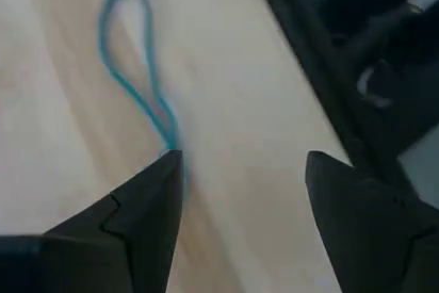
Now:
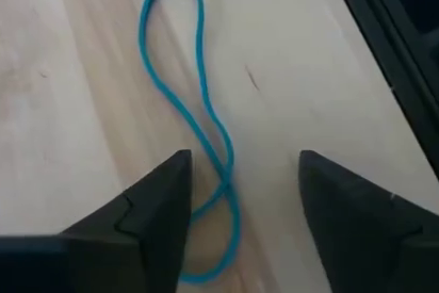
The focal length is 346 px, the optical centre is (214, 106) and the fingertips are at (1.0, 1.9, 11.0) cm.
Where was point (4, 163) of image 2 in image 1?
out of view
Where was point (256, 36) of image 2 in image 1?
[195, 34]
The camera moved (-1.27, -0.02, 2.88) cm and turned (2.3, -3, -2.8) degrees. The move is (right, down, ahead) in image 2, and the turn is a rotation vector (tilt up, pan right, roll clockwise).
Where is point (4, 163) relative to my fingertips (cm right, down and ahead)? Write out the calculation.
In image 1: out of view, so can't triangulate
Estimated depth: about 10.3 cm
Right of the camera = (x - centre x) * depth / focal length = (4 - 214) * 10.3 / 346 = -6.3 cm
Down from the camera = (y - centre y) * depth / focal length = (163 - 106) * 10.3 / 346 = 1.7 cm
Offset = (right, down, depth) - fingertips = (-6.3, 1.7, 10.3) - (1.0, 1.9, 11.0) = (-7.3, -0.2, -0.7) cm
Would closing now pinch that exact spot? no
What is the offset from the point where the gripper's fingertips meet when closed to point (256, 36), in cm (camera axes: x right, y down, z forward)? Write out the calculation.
In image 1: (195, 34)
Lens distortion: small
Corrected for the turn = (195, 34) rotated by (-2.3, 3, 2.8) degrees = (216, 48)
Shift in x = 216 - 256 = -40 px
Pixels from centre = 216 - 214 = 2 px
Depth = (focal length * move right - pixels from centre * move ahead) / shift = (346 * (-1.27) - 2 * 2.88) / (-40) = (-439.42 - 5.76) / (-40) = -445.18 / (-40) = 11.1 cm
Right of the camera = (x - centre x) * depth / focal length = (256 - 214) * 11.1 / 346 = 1.3 cm
Down from the camera = (y - centre y) * depth / focal length = (36 - 106) * 11.1 / 346 = -2.2 cm
Offset = (right, down, depth) - fingertips = (1.3, -2.2, 11.1) - (1.0, 1.9, 11.0) = (0.3, -4.1, 0.1) cm
Would closing now pinch that exact spot? no
